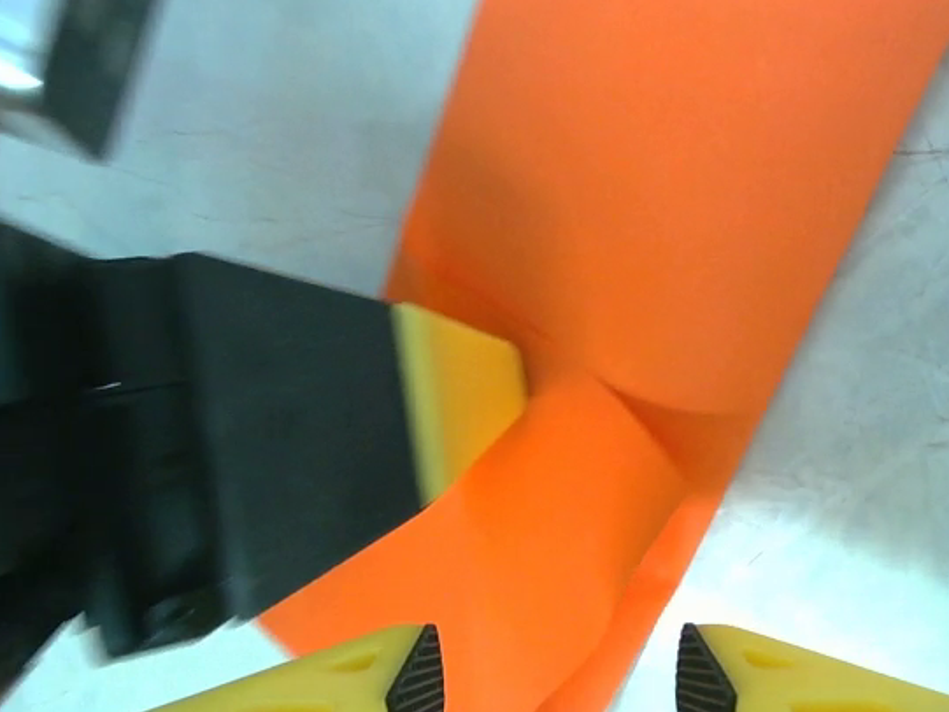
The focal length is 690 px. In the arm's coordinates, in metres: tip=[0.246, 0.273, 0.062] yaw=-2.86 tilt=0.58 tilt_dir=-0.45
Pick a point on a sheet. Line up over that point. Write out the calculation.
Sheet: at (697, 186)
Spot straight below the gripper: (675, 548)
Error right in the image ≈ 0.005 m
Error up in the image ≈ 0.072 m
Image right, in the arm's axes = (cos(yaw), sin(yaw)) = (cos(-2.86), sin(-2.86)) = (-0.961, -0.278)
Image up, in the arm's axes = (-sin(yaw), cos(yaw)) = (0.278, -0.961)
Move = error right × image right + error up × image up = 0.005 × (-0.961, -0.278) + 0.072 × (0.278, -0.961) = (0.015, -0.071) m
New position = tip + move = (0.246, 0.273) + (0.015, -0.071) = (0.261, 0.202) m
Distance to move = √(0.015² + (-0.071)²) = 0.073 m
Lined up before the move (within 0.02 m)? 0.073 ≥ 0.02, so no
